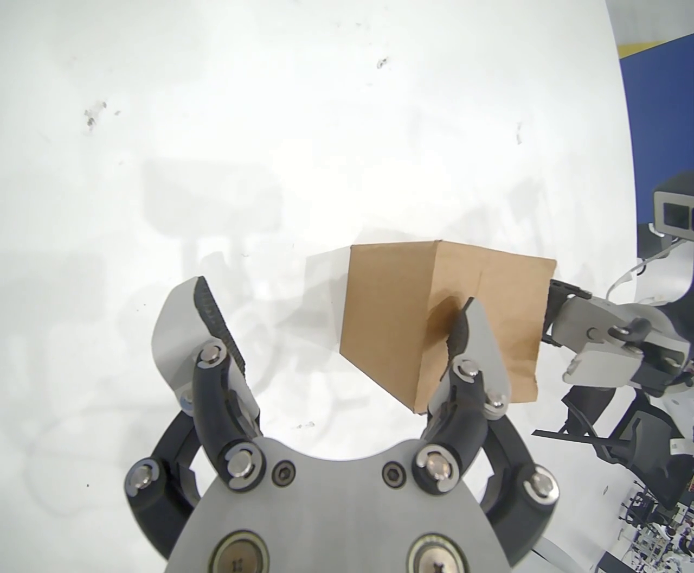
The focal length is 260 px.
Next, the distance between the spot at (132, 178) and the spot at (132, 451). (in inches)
They're about 6.0 inches apart.
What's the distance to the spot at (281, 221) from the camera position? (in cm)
16.1 centimeters from the camera.
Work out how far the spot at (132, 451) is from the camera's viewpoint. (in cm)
The camera is 14.3 centimeters from the spot at (132, 451).
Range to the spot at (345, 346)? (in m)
About 0.185 meters.
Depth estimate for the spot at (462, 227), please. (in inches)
Around 8.9 inches.
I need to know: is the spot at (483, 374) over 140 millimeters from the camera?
nope
